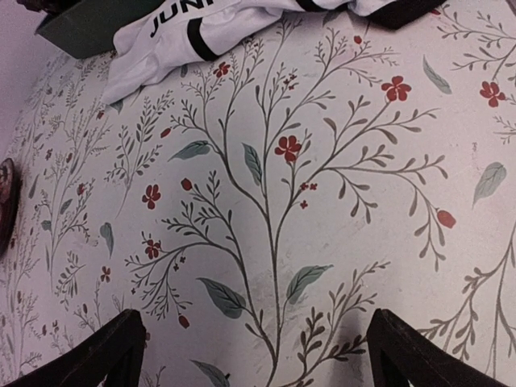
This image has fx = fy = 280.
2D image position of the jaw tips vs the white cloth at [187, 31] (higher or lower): lower
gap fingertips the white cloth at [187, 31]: 19.7 cm
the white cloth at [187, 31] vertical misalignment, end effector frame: up by 11.7 cm
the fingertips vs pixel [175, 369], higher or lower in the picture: higher
